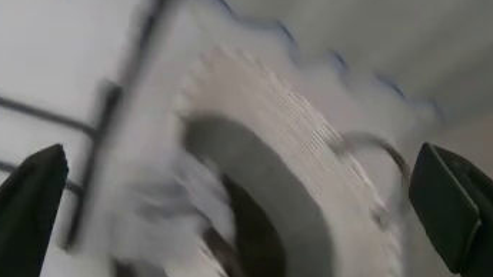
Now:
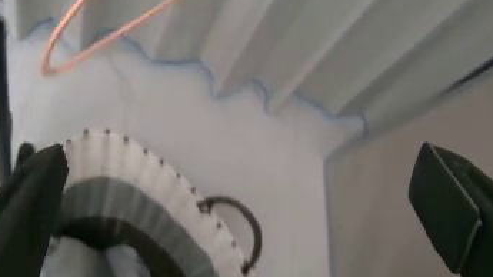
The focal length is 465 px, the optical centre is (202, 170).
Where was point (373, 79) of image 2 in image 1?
[464, 60]
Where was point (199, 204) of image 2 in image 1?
[333, 147]
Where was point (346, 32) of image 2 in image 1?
[455, 2]
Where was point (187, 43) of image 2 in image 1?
[278, 3]
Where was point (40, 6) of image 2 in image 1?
out of view
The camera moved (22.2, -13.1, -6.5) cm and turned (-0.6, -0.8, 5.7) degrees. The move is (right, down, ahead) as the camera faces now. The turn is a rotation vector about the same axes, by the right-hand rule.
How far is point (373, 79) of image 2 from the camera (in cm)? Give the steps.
In image 1: (464, 60)
Lens distortion: small
With the camera's turn undone = (464, 60) rotated by (0.6, 0.8, -5.7) degrees = (461, 28)
Shift in x = 461 − 373 = 88 px
Pixels from centre = 461 − 202 = 259 px
Depth = (focal length × move right − pixels from centre × move ahead) ÷ shift = (465 × 22.2 − 259 × (-6.5)) ÷ 88 = (10323 − (-1683.5)) ÷ 88 = 12006.5 ÷ 88 = 136.4 cm
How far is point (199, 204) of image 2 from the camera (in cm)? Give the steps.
In image 1: (333, 147)
Lens distortion: small
With the camera's turn undone = (333, 147) rotated by (0.6, 0.8, -5.7) degrees = (337, 129)
Shift in x = 337 − 199 = 138 px
Pixels from centre = 337 − 202 = 135 px
Depth = (focal length × move right − pixels from centre × move ahead) ÷ shift = (465 × 22.2 − 135 × (-6.5)) ÷ 138 = (10323 − (-877.5)) ÷ 138 = 11200.5 ÷ 138 = 81.2 cm
